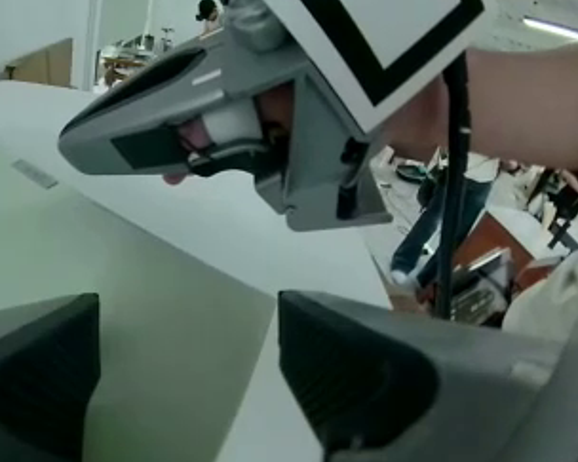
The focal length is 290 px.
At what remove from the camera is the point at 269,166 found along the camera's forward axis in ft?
0.430

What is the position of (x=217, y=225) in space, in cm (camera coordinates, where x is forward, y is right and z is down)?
(31.6, -7.7, -0.5)

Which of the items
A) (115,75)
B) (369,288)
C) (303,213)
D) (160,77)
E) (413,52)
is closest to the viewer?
(413,52)

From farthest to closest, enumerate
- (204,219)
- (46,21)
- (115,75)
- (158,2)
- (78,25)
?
(158,2) → (115,75) → (78,25) → (46,21) → (204,219)

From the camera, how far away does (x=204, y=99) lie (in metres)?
0.099

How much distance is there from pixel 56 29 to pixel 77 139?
108.5 cm

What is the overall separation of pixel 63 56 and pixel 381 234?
2.230 metres

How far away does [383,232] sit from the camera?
7.365ft

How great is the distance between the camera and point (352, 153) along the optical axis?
0.121 metres

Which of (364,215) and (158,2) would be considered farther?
(158,2)

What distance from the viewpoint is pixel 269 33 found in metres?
0.088

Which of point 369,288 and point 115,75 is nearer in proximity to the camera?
point 369,288

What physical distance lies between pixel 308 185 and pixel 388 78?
52 millimetres

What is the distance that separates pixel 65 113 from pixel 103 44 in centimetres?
206.1

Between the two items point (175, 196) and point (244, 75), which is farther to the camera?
point (175, 196)

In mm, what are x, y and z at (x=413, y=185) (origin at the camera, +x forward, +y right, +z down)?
(2950, 1250, -405)

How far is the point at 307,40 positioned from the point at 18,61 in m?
0.886

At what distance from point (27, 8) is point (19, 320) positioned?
0.981 metres

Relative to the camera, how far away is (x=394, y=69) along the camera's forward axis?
9.5cm

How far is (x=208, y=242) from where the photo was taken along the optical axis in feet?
0.957

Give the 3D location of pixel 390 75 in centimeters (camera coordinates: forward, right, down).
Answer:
(9.6, 4.0, -5.2)

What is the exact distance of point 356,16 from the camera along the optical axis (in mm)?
79

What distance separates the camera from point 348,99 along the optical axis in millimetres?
101
